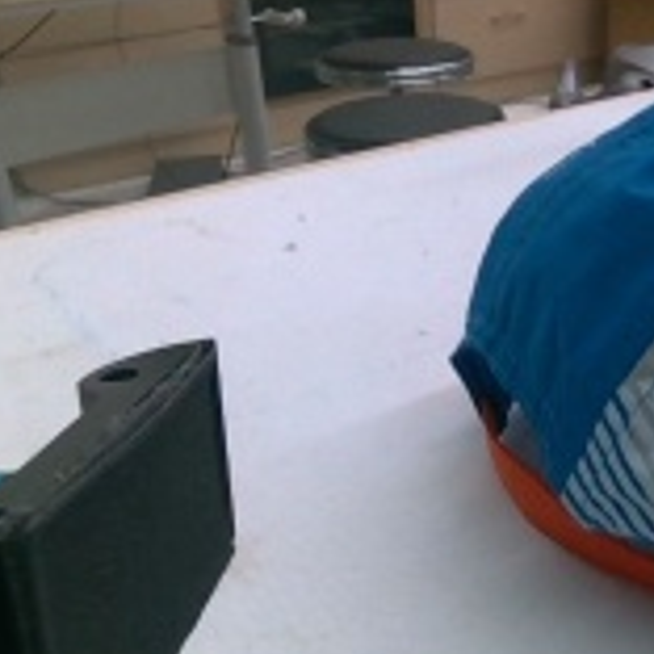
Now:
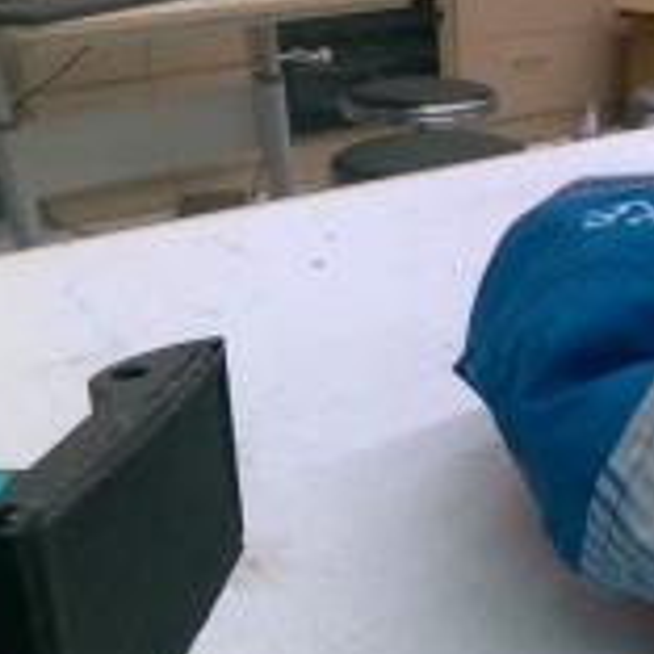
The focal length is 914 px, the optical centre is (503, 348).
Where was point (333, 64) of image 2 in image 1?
[306, 25]
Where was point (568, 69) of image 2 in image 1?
[545, 27]
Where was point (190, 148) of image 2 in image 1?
[163, 114]
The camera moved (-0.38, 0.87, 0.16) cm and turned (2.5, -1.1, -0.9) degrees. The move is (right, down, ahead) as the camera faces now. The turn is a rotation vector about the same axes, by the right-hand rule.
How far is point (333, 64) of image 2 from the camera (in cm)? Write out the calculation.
In image 1: (306, 25)
Lens distortion: small
Without the rotation = (306, 25) rotated by (-2.5, 1.1, 0.9) degrees = (332, 68)
Shift in y = 68 - 64 = 4 px, too small to triangulate
Depth ≈ 279.6 cm
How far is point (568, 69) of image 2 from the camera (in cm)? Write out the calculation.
In image 1: (545, 27)
Lens distortion: small
Without the rotation = (545, 27) rotated by (-2.5, 1.1, 0.9) degrees = (567, 72)
Shift in y = 72 - 69 = 3 px, too small to triangulate
Depth ≈ 324.3 cm
